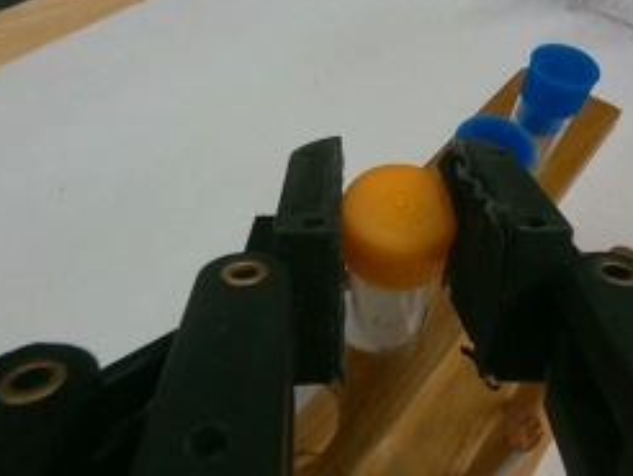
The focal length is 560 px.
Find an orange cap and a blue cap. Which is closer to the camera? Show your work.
Orange cap: at (394, 204), depth ≈ 8.6 cm
Blue cap: at (562, 70), depth ≈ 13.1 cm
Depths: 8.6 < 13.1
Closer to the camera: orange cap
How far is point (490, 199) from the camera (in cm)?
7.9
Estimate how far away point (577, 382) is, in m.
0.067
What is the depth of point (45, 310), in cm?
22.0
